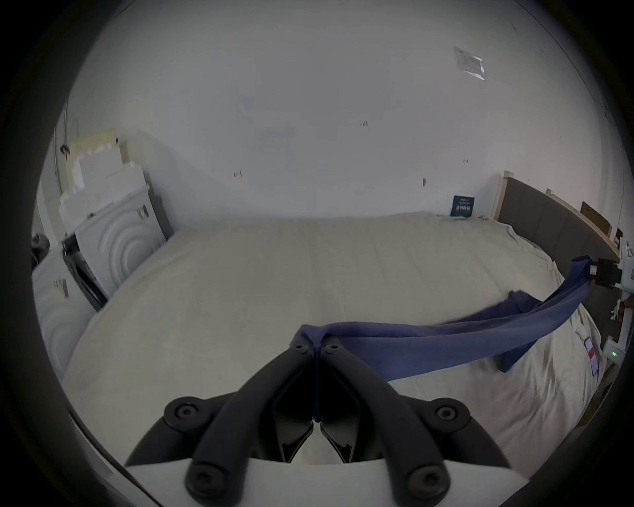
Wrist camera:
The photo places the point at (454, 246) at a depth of 24 inches.
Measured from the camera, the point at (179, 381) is 10 inches away.
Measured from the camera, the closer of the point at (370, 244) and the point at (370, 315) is the point at (370, 315).
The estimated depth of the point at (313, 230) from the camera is 32 inches.
